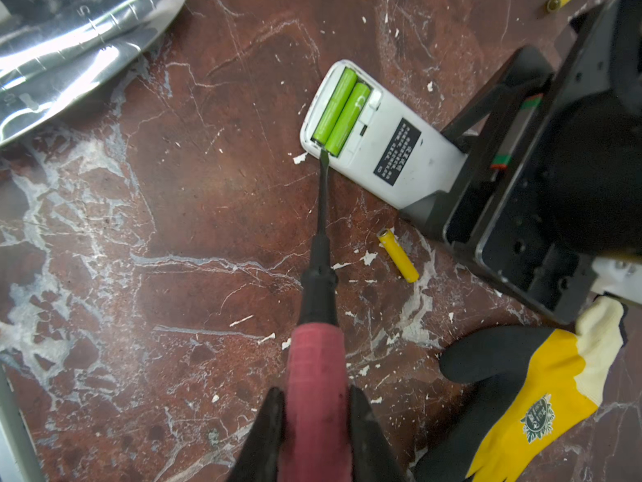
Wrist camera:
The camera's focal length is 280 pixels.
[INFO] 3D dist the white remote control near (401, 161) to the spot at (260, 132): 93 millimetres
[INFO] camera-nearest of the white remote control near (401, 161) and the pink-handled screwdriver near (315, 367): the pink-handled screwdriver
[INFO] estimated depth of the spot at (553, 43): 247 millimetres
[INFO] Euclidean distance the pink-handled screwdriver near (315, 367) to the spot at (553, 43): 325 millimetres
